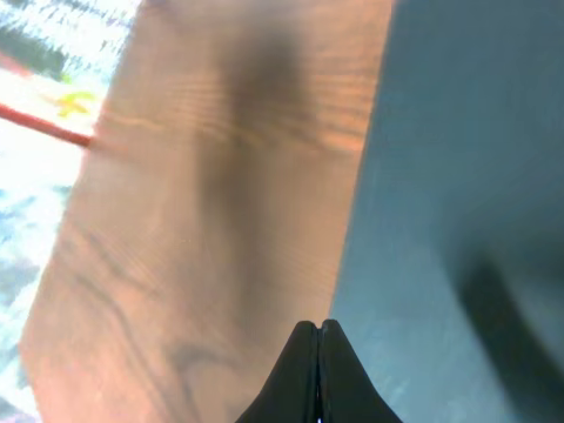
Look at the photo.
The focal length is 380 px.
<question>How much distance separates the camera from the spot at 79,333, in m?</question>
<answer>0.552 m, roughly.</answer>
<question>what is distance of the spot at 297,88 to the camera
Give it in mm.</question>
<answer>Somewhere near 341 mm.</answer>
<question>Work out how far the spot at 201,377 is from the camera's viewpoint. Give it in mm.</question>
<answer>I'd say 338 mm.</answer>
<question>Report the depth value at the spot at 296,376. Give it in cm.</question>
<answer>Its depth is about 6.7 cm.</answer>
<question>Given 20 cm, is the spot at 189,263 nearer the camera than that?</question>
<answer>no</answer>
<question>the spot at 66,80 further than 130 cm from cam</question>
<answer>no</answer>
